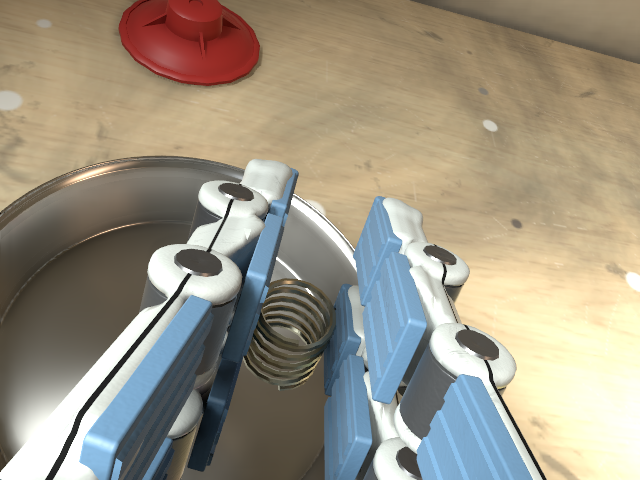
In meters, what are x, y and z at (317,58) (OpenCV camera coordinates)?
(-0.002, -0.115, 0.376)

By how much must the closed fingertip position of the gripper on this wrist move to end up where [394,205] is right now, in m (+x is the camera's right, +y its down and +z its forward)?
(0.022, -0.022, 0.002)

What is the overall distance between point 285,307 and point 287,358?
2.2 cm

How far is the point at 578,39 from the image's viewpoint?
486mm

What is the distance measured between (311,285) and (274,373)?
0.086 ft

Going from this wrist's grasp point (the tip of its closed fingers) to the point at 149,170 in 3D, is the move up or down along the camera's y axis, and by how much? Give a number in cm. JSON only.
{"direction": "up", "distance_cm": 4.1}

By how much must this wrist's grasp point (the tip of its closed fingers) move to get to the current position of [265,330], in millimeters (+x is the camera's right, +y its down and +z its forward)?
(-11, 10, 4)

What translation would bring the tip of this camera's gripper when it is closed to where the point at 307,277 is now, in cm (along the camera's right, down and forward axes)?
(-0.2, 0.3, 10.8)

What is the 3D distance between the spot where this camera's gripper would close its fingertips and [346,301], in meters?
0.016

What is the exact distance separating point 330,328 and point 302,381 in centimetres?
2.1

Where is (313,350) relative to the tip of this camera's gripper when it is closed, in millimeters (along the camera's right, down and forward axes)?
(1, 17, 11)

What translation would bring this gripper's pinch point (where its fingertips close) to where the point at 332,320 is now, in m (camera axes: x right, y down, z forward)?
(0.006, 0.009, 0.013)

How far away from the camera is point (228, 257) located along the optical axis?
106 mm

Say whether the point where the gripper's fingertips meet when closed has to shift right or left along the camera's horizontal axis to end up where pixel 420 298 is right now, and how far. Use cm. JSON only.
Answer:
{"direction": "right", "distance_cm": 2.2}

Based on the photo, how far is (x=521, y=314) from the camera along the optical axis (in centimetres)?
29.9

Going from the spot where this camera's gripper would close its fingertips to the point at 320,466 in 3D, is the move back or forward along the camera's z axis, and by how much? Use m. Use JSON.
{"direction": "forward", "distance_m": 0.058}

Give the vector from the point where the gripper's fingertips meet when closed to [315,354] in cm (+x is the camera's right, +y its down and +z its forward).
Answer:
(0.2, 1.7, 1.0)

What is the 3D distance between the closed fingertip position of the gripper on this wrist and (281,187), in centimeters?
2.8

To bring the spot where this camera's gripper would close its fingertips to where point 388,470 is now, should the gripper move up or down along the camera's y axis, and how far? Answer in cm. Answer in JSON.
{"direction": "down", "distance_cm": 2.9}

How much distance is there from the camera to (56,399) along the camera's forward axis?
0.665 ft
